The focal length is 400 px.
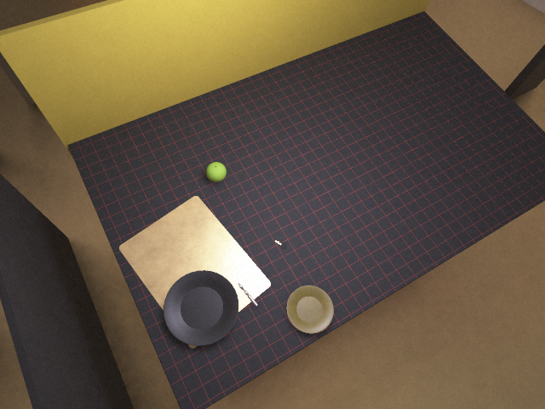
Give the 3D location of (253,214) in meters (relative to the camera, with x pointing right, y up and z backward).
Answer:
(-0.071, -0.036, -1.475)

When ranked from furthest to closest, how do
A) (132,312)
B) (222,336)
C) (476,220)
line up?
(132,312) > (476,220) > (222,336)

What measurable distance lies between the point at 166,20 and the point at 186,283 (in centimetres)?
86.8

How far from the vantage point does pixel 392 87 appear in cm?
179.9

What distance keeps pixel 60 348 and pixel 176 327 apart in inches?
15.03

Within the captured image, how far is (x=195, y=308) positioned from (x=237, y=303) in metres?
0.137

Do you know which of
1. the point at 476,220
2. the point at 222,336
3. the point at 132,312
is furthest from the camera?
the point at 132,312

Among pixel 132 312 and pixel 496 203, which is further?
pixel 132 312

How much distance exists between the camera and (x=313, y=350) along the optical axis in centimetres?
196.1

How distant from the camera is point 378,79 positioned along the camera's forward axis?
181.3cm

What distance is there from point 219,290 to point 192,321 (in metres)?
0.129

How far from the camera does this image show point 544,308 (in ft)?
7.033

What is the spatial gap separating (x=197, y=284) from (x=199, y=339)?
0.588 feet

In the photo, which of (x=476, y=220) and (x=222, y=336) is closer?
(x=222, y=336)

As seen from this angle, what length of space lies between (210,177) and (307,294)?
546 millimetres

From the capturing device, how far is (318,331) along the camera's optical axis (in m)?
1.294

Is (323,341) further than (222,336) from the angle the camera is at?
Yes

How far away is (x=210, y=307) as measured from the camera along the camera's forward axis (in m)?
1.313

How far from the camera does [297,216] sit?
1485 millimetres

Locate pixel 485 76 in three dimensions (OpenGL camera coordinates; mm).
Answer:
(997, 599, -1873)

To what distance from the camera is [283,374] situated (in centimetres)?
190.4

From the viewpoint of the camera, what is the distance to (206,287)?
1340 millimetres

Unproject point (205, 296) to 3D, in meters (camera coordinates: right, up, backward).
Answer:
(-0.222, -0.303, -1.328)
